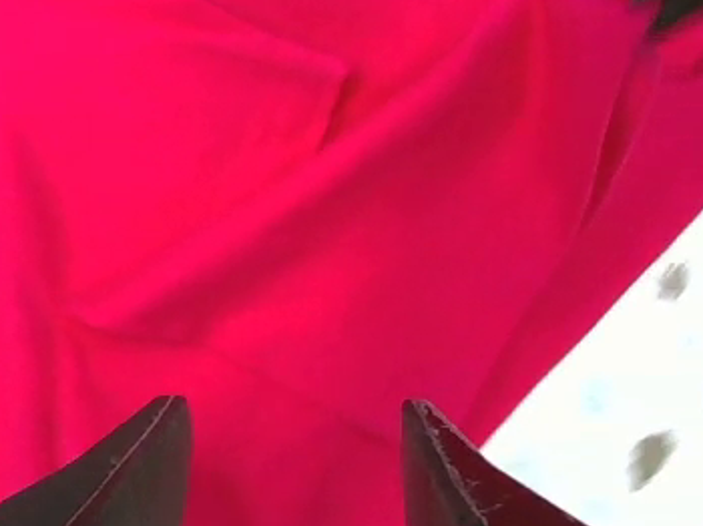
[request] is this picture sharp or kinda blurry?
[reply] it's fairly soft and blurry, with little fine detail showing.
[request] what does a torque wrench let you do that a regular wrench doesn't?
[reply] it lets you tighten a bolt to a specific torque.
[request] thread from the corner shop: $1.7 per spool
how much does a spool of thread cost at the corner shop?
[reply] a spool of thread costs $1.7 there.
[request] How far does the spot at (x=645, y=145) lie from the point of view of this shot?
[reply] 24.2 cm
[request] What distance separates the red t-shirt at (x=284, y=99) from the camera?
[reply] 23.4 cm
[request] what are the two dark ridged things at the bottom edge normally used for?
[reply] gripping and picking things up
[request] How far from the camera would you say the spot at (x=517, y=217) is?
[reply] 23.6 cm
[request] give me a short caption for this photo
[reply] gripper over rumpled bright red fabric
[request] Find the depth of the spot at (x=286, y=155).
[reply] 23.3 cm
